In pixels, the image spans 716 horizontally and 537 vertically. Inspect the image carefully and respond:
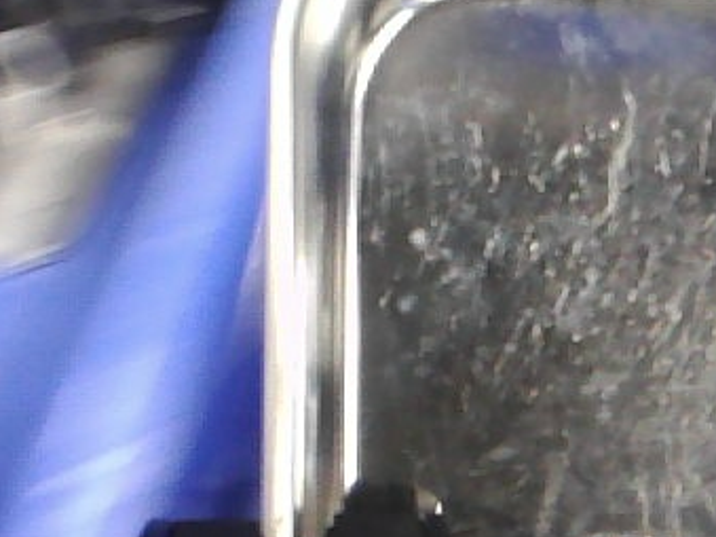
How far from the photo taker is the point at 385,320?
152 millimetres

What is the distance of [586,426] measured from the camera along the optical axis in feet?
0.500

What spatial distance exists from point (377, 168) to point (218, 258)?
71 mm

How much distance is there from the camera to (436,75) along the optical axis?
159mm

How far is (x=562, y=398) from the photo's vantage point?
15.3 cm

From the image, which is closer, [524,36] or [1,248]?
[524,36]

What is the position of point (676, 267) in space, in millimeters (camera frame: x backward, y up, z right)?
(-158, 0, 46)

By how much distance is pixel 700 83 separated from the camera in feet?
0.534

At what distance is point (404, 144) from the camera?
15.7 cm

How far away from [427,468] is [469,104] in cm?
5.4

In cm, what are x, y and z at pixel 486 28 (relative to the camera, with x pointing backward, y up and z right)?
(-16.2, 3.6, 1.9)

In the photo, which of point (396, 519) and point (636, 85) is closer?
point (396, 519)

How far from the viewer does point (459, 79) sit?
0.159 m

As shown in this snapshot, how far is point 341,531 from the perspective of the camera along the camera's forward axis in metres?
0.100

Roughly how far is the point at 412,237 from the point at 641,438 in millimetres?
43

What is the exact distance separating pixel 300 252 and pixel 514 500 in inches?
1.86

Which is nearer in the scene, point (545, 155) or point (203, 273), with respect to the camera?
point (545, 155)
